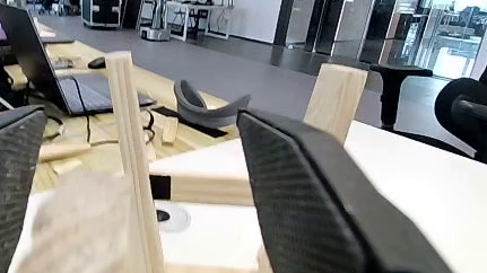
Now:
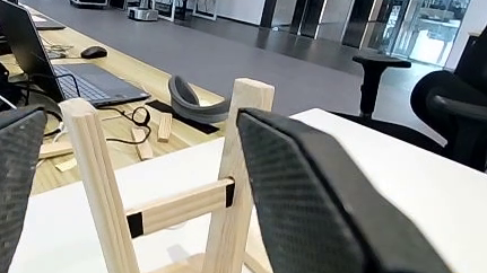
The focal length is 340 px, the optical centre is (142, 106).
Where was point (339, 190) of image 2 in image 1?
on the gripper
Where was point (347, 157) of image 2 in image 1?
on the gripper
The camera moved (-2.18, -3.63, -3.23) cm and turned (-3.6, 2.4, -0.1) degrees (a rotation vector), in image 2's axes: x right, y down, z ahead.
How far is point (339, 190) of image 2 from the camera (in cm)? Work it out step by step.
In image 1: it moves with the camera, so can't triangulate
Depth ≈ 5.9 cm
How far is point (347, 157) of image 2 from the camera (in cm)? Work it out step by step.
In image 1: it moves with the camera, so can't triangulate
Depth ≈ 6.7 cm
